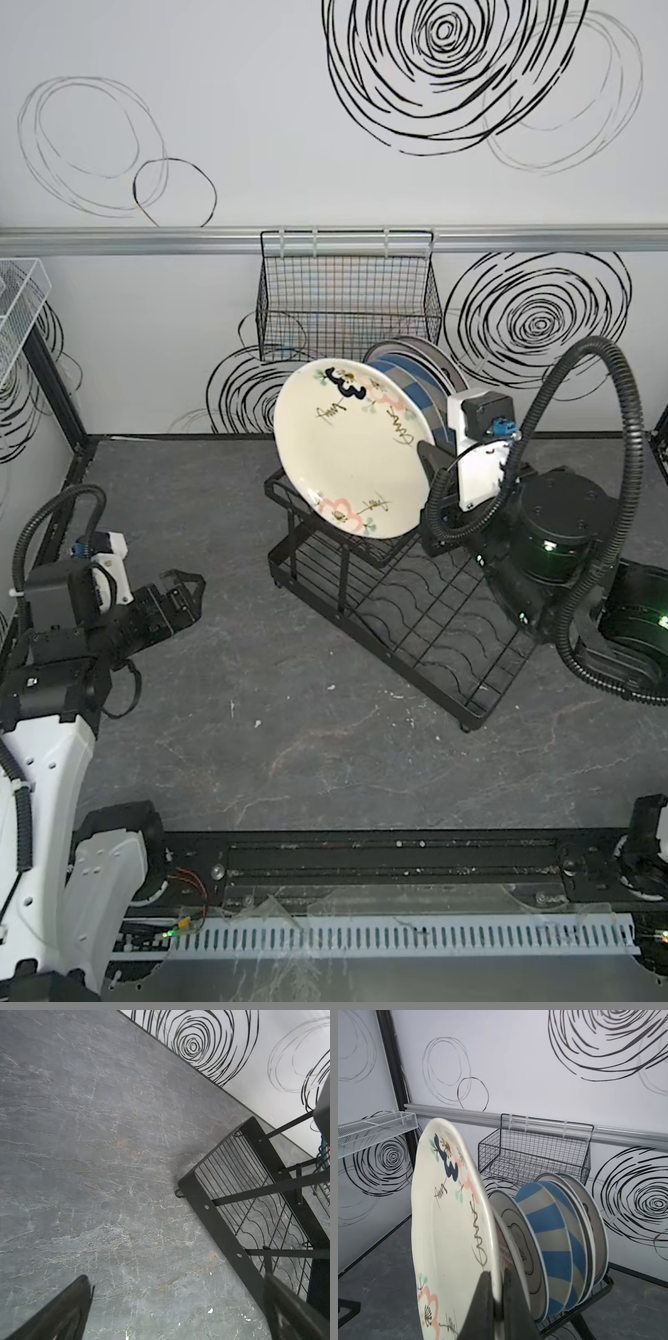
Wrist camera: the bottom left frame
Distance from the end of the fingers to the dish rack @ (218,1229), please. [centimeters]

About 22.9 centimeters

